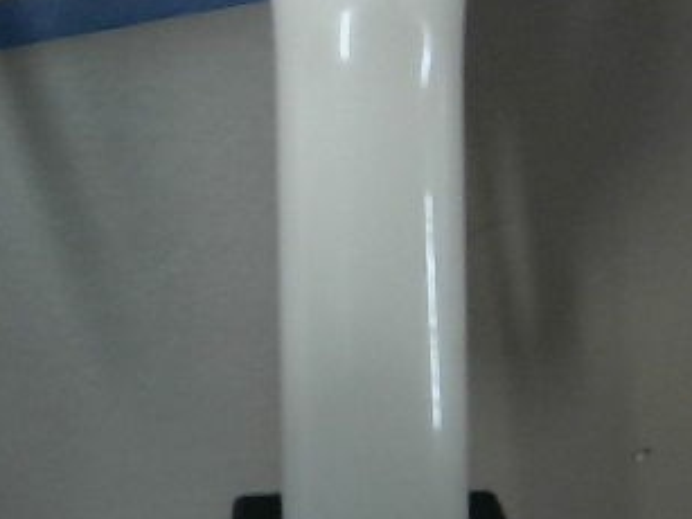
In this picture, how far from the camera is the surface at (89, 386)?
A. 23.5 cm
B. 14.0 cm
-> A. 23.5 cm
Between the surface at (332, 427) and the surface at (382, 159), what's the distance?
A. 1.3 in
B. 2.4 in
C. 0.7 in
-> A. 1.3 in
